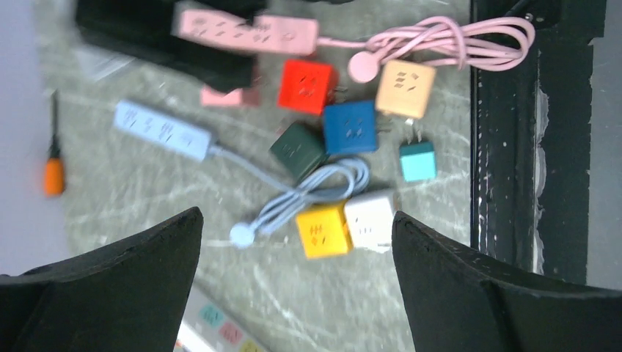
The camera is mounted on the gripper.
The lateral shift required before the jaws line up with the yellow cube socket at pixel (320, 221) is 1.8 cm to the right.
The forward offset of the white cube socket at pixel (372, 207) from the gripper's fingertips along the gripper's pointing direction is 13.2 cm.
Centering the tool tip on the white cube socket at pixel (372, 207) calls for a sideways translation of 7.9 cm to the right.
